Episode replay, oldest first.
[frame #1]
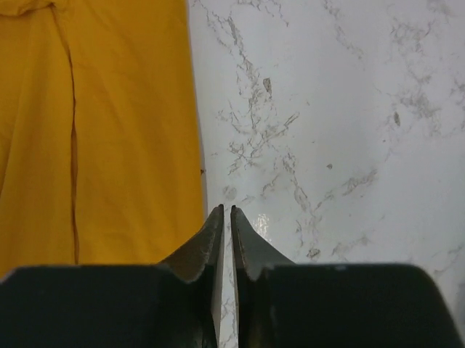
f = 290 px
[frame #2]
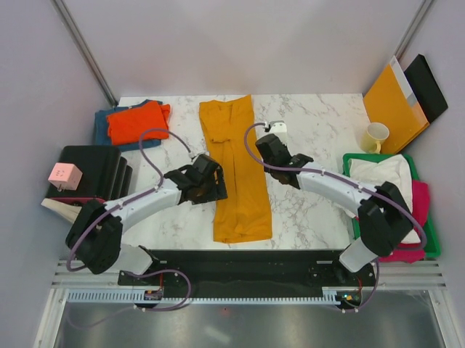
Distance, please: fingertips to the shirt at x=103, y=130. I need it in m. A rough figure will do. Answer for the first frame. Approx. 0.16 m
